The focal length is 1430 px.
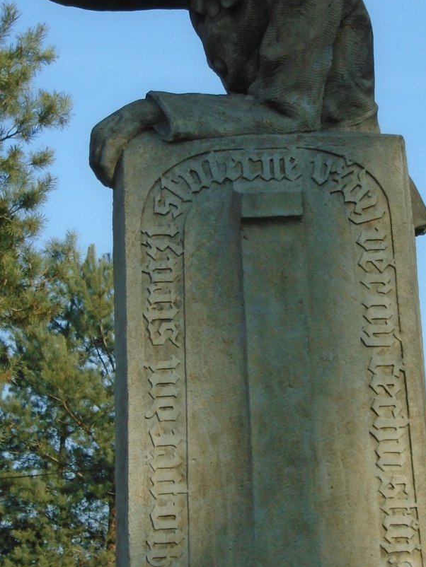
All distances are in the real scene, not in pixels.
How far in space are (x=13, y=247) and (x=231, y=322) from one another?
9370 mm

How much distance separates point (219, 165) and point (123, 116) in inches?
11.9

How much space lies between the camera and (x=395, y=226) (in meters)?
3.70

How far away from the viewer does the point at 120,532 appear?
3.59 metres

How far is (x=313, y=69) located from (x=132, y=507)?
1.25m

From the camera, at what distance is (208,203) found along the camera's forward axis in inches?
146

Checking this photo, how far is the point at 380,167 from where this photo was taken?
147 inches

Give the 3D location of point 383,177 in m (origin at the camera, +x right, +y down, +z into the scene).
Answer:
(0.44, -0.28, 3.72)

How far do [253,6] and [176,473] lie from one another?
51.8 inches

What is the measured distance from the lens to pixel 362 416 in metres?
3.56

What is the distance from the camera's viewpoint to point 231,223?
3681 mm

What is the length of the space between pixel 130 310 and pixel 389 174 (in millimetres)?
762

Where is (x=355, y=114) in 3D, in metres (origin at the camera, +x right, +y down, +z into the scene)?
(0.40, -0.47, 3.98)

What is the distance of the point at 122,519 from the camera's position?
3.57 metres

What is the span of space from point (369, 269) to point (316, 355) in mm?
274

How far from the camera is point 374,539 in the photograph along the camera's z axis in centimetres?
347

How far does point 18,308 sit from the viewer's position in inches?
503

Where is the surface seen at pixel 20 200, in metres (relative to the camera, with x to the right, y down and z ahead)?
(-1.71, -0.74, 12.78)
